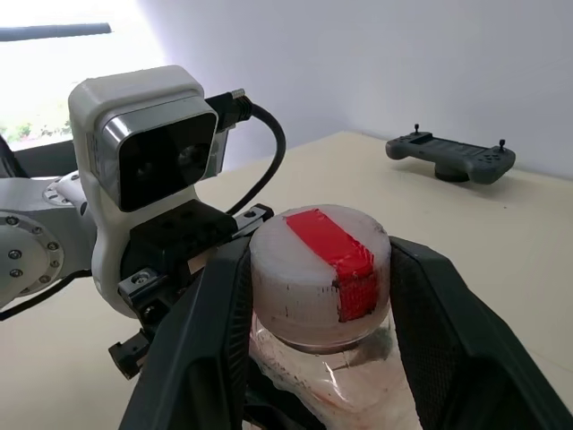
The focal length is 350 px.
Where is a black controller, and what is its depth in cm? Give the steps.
Location: (460, 161)
Edge pixels: (386, 145), (511, 167)
Apparent size = sqrt((511 - 386)**2 + (167 - 145)**2) = 127 px
True size ~ 19.7 cm
Depth = focal length * true size / apparent size = 350 * 19.7 / 127 = 54.3 cm
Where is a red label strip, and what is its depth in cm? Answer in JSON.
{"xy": [351, 259], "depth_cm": 8.3}
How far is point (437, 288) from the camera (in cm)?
6.9
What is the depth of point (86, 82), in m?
0.125
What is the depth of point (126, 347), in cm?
16.8
